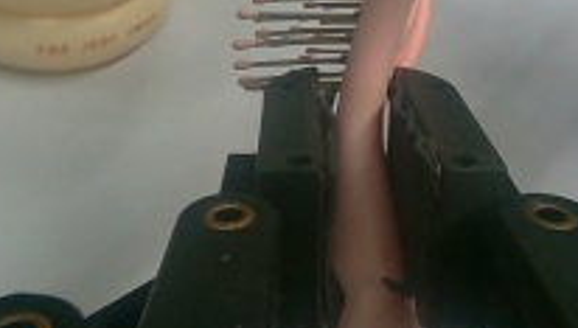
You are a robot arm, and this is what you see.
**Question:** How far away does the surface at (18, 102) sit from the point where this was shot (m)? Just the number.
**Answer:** 0.247

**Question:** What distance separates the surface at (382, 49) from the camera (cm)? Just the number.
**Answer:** 9.1

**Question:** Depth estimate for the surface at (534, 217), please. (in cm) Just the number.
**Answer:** 6.9

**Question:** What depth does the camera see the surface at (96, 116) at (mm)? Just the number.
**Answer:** 250

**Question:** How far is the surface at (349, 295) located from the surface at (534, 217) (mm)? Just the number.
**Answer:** 29

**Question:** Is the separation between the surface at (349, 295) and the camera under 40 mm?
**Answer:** No

